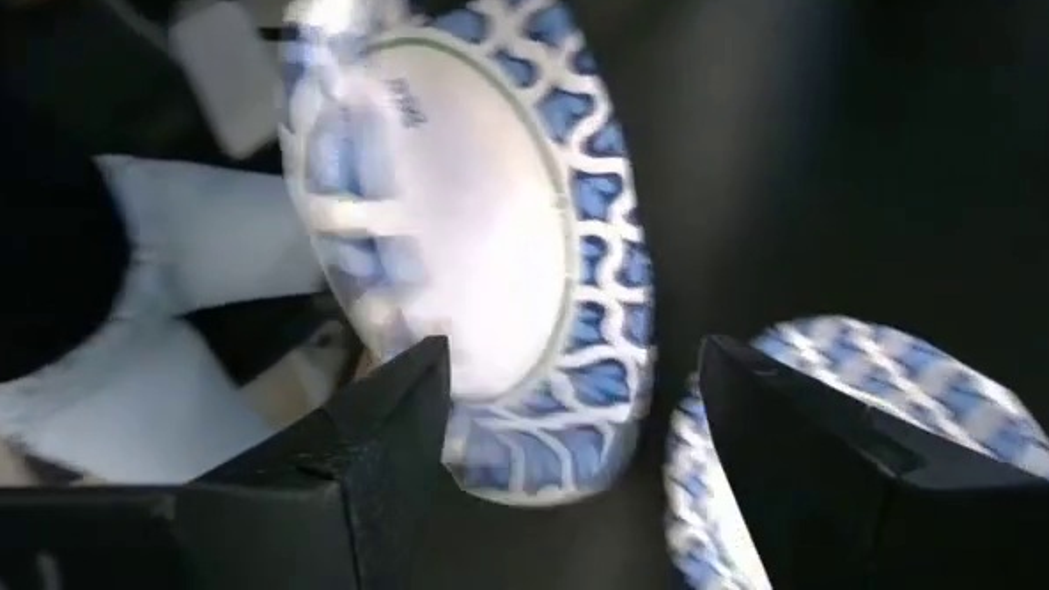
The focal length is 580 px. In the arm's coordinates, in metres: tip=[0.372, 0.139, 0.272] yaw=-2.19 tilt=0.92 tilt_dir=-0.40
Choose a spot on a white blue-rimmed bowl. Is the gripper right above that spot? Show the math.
White blue-rimmed bowl: at (865, 358)
Going straight down, the gripper lands at: (680, 515)
Error right in the picture ≈ 0.110 m
Error up in the picture ≈ 0.078 m
Picture right, in the arm's axes = (cos(yaw), sin(yaw)) = (cos(-2.19), sin(-2.19)) = (-0.580, -0.814)
Picture up, in the arm's axes = (-sin(yaw), cos(yaw)) = (0.814, -0.580)
Move = error right × picture right + error up × picture up = 0.110 × (-0.580, -0.814) + 0.078 × (0.814, -0.580) = (0.000, -0.135) m
Goal = tip + move = (0.372, 0.139) + (0.000, -0.135) = (0.372, 0.004) m
Distance to move = √(0.000² + (-0.135)²) = 0.135 m
Lined up (within 0.02 m)? 0.135 ≥ 0.02, so no
